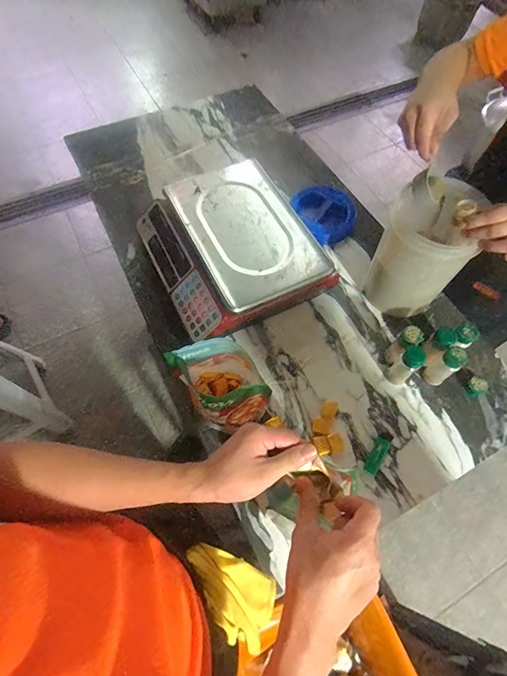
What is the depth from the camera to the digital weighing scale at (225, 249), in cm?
77.9
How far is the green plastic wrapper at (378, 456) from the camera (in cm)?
64.3
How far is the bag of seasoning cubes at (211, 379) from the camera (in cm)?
57.4
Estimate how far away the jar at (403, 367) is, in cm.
67.2
